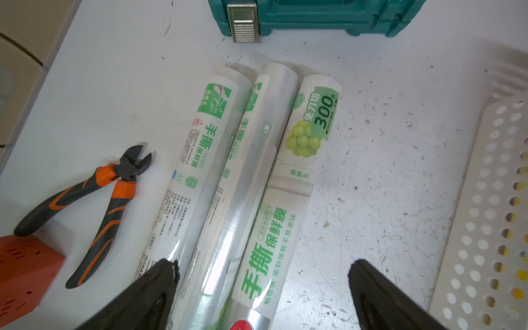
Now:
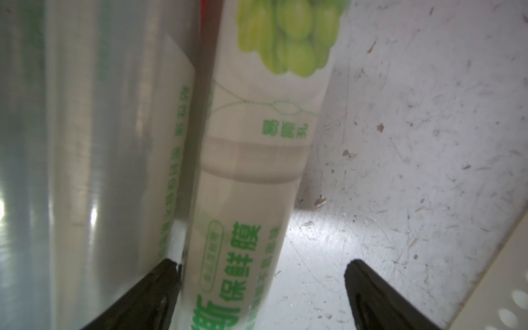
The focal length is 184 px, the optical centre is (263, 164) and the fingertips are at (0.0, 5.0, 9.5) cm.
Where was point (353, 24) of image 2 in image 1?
[339, 143]
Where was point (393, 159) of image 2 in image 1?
[364, 205]
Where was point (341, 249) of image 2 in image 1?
[340, 259]
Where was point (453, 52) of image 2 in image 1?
[385, 157]
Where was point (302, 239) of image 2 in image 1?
[316, 248]
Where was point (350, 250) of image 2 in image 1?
[345, 260]
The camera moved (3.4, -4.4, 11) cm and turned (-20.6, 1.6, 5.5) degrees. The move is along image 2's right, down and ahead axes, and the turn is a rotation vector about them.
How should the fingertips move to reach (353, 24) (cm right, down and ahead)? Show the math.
Match in image 1: (339, 143)
Lens distortion: small, but non-square pixels can throw off triangulation
Depth by eye ~ 9.8 cm
Right of the camera ~ 4.8 cm
Down from the camera ~ -7.0 cm
Offset = (right, down, depth) - fingertips = (4.8, -7.0, 9.8) - (0.0, 5.0, 9.5) = (4.8, -12.0, 0.3) cm
Would closing now pinch that exact spot? no
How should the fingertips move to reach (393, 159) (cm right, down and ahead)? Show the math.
Match in image 1: (364, 205)
Lens distortion: small
Without the rotation = (364, 205) rotated by (20.6, -1.6, -5.5) degrees = (357, 129)
Shift in x = 357 - 393 = -36 px
Pixels from centre = 357 - 263 = 94 px
Depth = (focal length * move right - pixels from centre * move ahead) / shift = (184 * 3.4 - 94 * 11) / (-36) = (625.6 - 1034) / (-36) = -408.4 / (-36) = 11.3 cm
Right of the camera = (x - centre x) * depth / focal length = (393 - 263) * 11.3 / 184 = 8.0 cm
Down from the camera = (y - centre y) * depth / focal length = (159 - 164) * 11.3 / 184 = -0.3 cm
Offset = (right, down, depth) - fingertips = (8.0, -0.3, 11.3) - (0.0, 5.0, 9.5) = (8.0, -5.3, 1.8) cm
Would closing now pinch that exact spot? no
